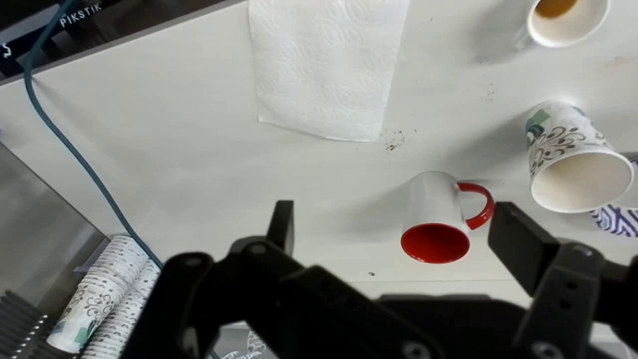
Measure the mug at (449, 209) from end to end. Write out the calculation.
True span ≈ 12.5 cm
Endpoints: (441, 264), (454, 178)
Span in pixels = √((454 - 441)² + (264 - 178)²) = 87 px
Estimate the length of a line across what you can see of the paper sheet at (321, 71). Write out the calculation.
True span ≈ 18.0 cm
Endpoints: (254, 71), (394, 71)
Span in pixels = 394 - 254 = 140 px
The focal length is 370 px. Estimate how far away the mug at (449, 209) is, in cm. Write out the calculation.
Depth = focal length · true span / span in pixels = 370 · 12.5 / 87 = 53.2 cm
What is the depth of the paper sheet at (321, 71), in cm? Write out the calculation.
Depth = focal length · true span / span in pixels = 370 · 18.0 / 140 = 47.6 cm
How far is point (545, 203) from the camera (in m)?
0.39
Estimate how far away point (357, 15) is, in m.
0.41
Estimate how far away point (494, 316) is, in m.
0.09
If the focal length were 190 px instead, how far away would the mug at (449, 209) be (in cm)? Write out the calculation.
Depth = focal length · true span / span in pixels = 190 · 12.5 / 87 = 27.3 cm
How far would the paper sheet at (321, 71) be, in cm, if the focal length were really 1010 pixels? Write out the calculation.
Depth = focal length · true span / span in pixels = 1010 · 18.0 / 140 = 129.9 cm
